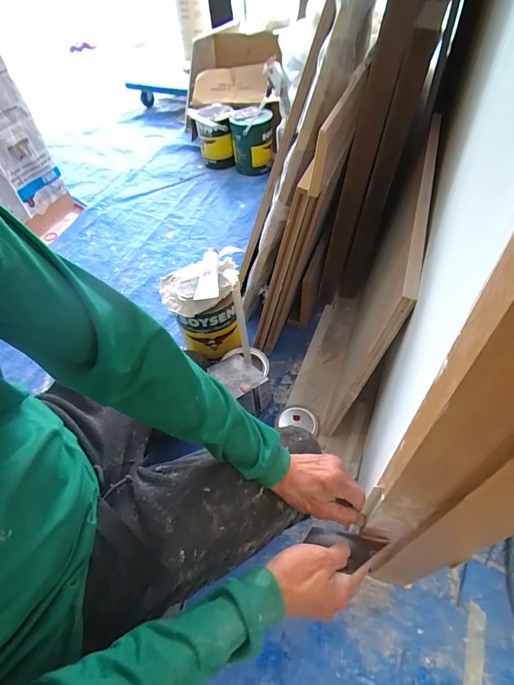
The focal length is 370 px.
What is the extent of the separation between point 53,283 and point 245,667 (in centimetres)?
60.7

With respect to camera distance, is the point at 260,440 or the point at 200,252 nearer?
the point at 260,440

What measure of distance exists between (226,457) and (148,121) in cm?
222.2

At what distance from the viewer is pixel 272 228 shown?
2.492ft

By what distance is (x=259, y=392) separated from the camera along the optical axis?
2.614 feet

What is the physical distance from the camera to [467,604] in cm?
58.3

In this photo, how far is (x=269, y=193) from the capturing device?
75.8 cm

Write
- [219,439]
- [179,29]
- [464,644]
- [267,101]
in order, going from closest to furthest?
[219,439] → [464,644] → [267,101] → [179,29]

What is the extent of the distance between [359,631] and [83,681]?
452mm

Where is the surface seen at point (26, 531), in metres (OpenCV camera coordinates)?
(-0.204, 0.167, 0.323)

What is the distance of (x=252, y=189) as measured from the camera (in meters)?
1.417

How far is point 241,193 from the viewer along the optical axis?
4.684 ft

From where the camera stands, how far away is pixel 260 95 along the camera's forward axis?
138.4 cm

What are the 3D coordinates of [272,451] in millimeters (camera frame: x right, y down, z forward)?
(19, 132, 442)

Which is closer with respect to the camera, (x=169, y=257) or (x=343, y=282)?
(x=343, y=282)

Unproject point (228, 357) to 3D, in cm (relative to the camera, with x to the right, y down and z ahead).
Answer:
(-6.1, 3.2, 78.7)

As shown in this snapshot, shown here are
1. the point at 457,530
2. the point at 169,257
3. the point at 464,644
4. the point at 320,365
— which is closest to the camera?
the point at 457,530

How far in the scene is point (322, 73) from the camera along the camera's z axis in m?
0.550

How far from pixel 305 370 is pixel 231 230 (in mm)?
634

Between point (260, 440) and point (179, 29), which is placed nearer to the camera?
point (260, 440)

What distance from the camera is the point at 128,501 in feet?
1.530

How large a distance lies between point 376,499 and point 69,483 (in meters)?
0.326

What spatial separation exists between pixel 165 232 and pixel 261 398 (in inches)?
31.97
